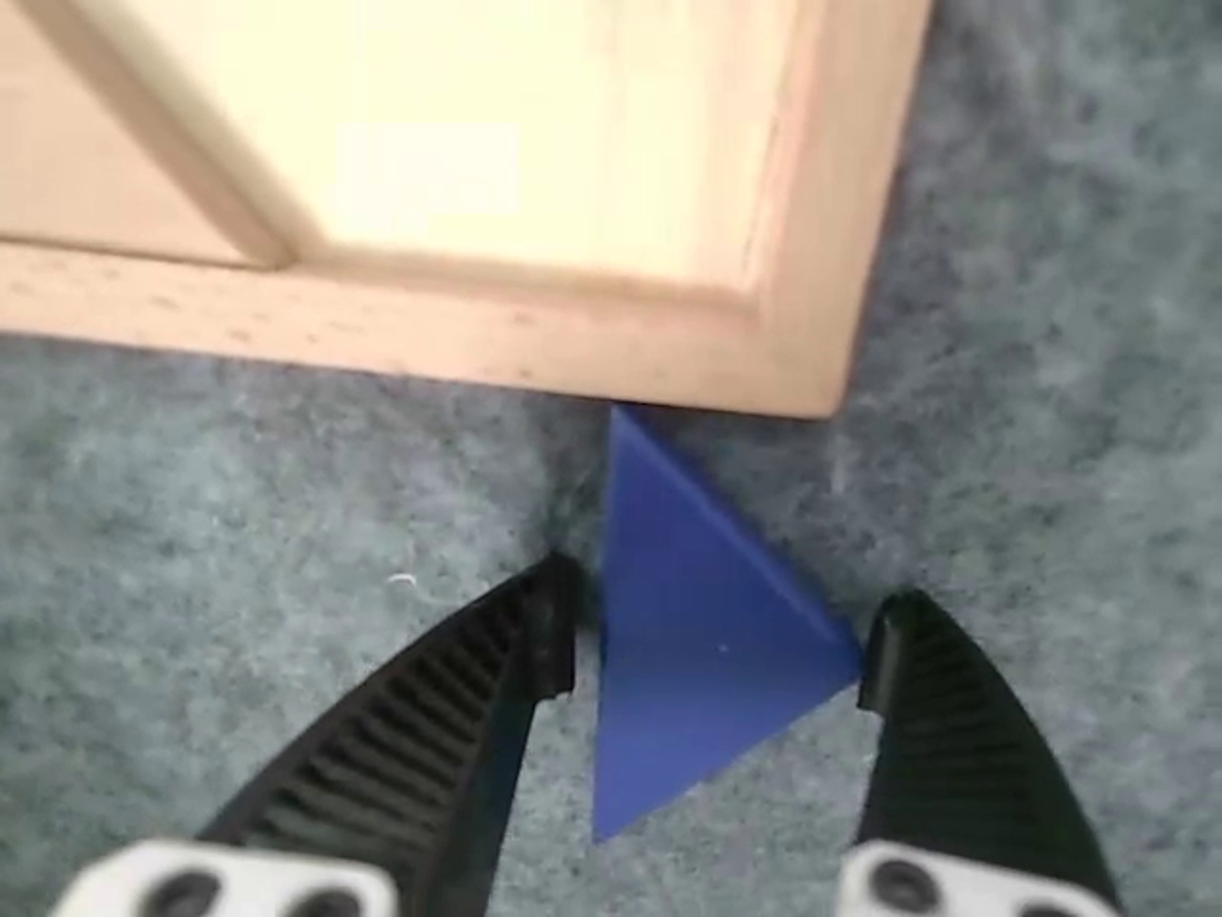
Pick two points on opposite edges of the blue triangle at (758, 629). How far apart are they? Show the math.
Physical size: about 3.5 cm
Endpoints: (604, 624), (852, 633)
Apparent size = sqrt((852 - 604)^2 + (633 - 624)^2) = 248 px
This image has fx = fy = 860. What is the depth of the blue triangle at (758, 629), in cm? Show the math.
Distance from the camera = focal length * physical size / apparent size = 860 * 3.5 / 248 = 12.1 cm
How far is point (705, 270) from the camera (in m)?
0.103
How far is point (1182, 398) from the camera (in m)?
0.109
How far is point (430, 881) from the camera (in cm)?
7.6
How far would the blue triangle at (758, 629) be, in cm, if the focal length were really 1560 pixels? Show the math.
Distance from the camera = focal length * physical size / apparent size = 1560 * 3.5 / 248 = 22.0 cm
